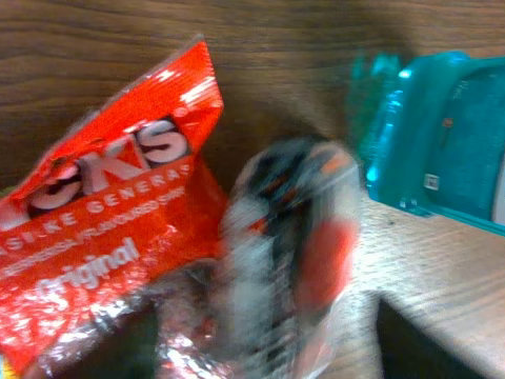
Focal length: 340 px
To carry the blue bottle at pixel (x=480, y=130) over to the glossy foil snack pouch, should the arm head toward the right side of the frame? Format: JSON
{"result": "no"}
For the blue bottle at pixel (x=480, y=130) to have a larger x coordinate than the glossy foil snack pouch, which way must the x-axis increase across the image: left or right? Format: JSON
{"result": "right"}
